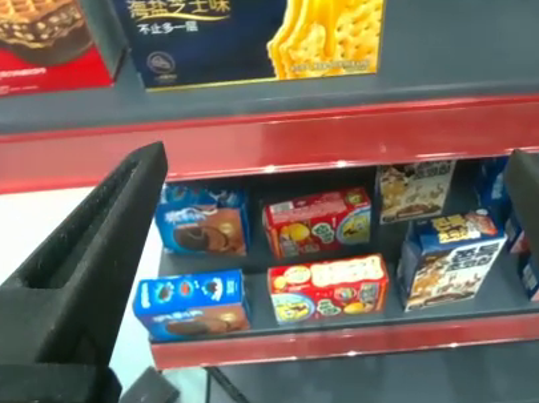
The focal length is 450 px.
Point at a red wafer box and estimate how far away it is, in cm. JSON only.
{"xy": [7, 8], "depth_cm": 26.3}
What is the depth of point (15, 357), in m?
0.066
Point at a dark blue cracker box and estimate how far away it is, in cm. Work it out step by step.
Pixel: (249, 8)
Edges: (117, 15), (381, 15)
Size in pixels = 381 - 117 = 264 px
Physical size ≈ 15.6 cm
Depth = focal length * physical size / size in pixels = 450 * 15.6 / 264 = 26.6 cm
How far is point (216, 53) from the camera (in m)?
0.282
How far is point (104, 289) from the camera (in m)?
0.088
